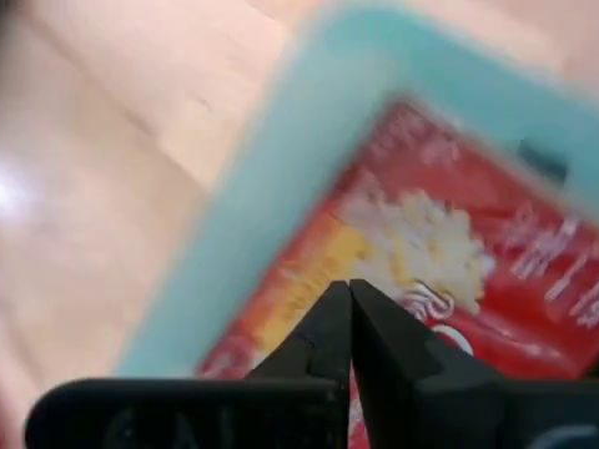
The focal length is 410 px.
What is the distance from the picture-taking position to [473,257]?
144mm

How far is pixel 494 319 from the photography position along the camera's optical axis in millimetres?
140

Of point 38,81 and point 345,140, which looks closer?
point 345,140

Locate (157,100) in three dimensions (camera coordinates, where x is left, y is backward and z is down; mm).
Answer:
(83, -240, -73)

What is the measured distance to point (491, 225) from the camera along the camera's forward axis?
14.1cm

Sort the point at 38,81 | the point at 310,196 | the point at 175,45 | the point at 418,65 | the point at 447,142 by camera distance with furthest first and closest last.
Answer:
the point at 38,81, the point at 175,45, the point at 310,196, the point at 418,65, the point at 447,142

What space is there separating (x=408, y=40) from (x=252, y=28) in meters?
0.084

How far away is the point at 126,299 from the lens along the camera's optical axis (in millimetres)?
246

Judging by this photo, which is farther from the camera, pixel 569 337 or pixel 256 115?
pixel 256 115

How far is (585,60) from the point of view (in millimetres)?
142

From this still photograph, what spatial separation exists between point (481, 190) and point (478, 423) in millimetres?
117

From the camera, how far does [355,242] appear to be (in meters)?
0.166

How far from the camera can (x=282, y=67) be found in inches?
7.91

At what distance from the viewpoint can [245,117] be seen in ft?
0.690

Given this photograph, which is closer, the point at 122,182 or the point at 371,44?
the point at 371,44

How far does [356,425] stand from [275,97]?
0.154m

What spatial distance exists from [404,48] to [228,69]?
9.4cm

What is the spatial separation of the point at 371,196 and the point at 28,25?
307 mm

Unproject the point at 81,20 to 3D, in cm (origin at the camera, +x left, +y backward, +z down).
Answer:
(14.8, -27.6, -13.9)

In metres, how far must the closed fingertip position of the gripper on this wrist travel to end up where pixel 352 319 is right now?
0.025

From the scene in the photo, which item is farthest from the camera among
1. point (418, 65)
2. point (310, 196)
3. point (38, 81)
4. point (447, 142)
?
point (38, 81)

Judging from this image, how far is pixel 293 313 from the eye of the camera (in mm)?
177

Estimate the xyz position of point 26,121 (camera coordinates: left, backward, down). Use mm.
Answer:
(203, -302, -77)

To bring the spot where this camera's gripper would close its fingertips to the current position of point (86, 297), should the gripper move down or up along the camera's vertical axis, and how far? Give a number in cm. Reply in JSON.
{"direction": "down", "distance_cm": 2.8}

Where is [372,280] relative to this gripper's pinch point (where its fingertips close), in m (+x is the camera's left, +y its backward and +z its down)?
(-0.017, -0.053, 0.003)

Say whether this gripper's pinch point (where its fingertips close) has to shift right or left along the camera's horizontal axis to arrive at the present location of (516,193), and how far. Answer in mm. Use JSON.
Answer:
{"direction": "right", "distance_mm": 62}

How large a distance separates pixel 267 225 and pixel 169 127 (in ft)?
0.290
